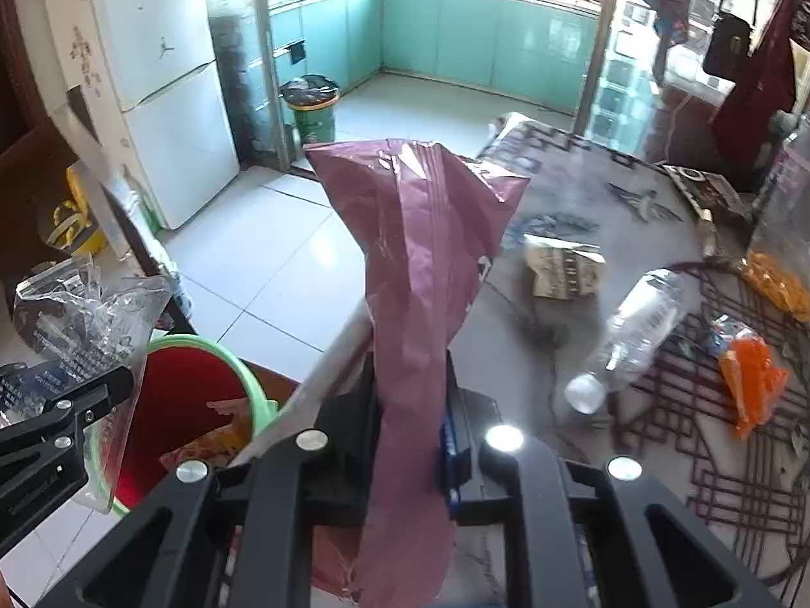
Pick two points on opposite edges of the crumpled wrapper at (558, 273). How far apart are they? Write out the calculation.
Physical size ≈ 6.1 cm
Edges: (554, 299), (565, 240)
Size in pixels = √((565 - 554)² + (299 - 240)²) = 60 px
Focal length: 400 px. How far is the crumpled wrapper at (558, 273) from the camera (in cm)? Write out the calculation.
Distance from the camera = focal length · physical size / size in pixels = 400 · 6.1 / 60 = 40.7 cm
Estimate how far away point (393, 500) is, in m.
0.085
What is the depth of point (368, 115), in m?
2.233
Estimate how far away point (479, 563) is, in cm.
22.6
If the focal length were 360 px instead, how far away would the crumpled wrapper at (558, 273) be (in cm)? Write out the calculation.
Distance from the camera = focal length · physical size / size in pixels = 360 · 6.1 / 60 = 36.6 cm
